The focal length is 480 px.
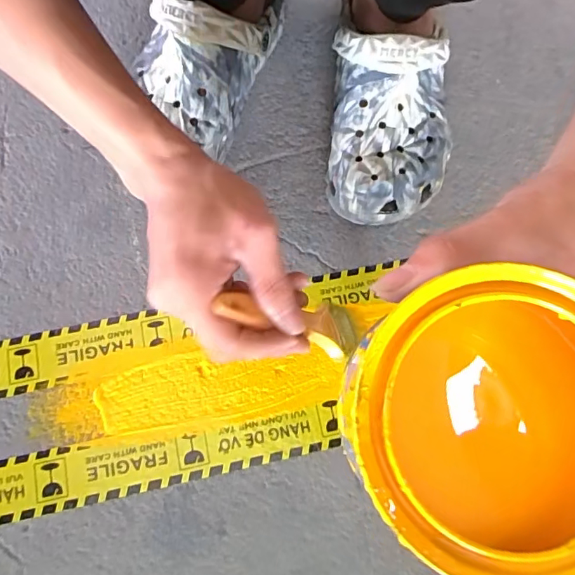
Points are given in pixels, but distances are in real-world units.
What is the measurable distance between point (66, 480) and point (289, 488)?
0.174 metres

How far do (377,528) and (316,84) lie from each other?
405 millimetres

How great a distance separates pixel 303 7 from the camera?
50.3 cm

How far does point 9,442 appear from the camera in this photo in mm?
382

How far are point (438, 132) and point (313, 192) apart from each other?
12.0 cm

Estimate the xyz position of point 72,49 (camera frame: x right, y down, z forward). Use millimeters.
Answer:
(-113, -125, 255)

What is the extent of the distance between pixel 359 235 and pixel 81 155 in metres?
0.268

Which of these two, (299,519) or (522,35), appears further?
(522,35)

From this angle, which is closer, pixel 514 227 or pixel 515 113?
pixel 514 227

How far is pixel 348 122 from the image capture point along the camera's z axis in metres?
0.409

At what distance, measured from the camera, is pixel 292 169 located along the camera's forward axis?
0.454 metres

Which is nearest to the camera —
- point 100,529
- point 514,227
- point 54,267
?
point 514,227

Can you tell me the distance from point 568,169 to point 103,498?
37.6 centimetres

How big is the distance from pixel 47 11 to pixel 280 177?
236 mm

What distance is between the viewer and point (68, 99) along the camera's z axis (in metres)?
0.262

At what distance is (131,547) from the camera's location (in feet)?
1.198

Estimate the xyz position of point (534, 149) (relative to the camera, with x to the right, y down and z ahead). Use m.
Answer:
(0.240, -0.134, 0.470)

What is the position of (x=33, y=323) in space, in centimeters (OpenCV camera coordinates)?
(-21.4, 3.1, 40.7)

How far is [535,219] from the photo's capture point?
19.2cm

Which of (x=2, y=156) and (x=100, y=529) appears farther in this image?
(x=2, y=156)

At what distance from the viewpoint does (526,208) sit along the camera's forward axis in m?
0.197

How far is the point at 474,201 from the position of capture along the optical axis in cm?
45.4

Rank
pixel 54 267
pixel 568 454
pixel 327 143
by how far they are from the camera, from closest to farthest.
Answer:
pixel 568 454 → pixel 54 267 → pixel 327 143
